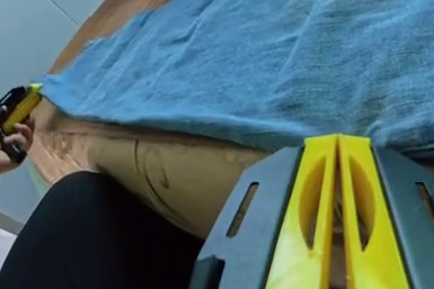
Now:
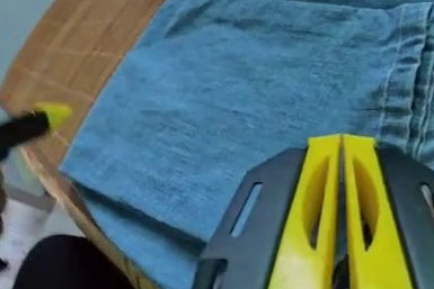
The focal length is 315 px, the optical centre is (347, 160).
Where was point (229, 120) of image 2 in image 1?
[218, 24]
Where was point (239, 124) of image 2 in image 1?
[225, 23]
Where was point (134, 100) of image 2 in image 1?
[150, 45]
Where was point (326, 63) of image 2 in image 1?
out of view
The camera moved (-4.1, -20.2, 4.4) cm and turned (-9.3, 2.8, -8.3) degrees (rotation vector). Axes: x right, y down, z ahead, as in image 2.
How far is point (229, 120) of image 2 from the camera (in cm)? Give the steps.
In image 1: (218, 24)
Lens distortion: too large to triangulate
Depth: about 25.6 cm
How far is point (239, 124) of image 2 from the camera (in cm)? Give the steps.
In image 1: (225, 23)
Lens distortion: too large to triangulate
Depth: about 25.2 cm
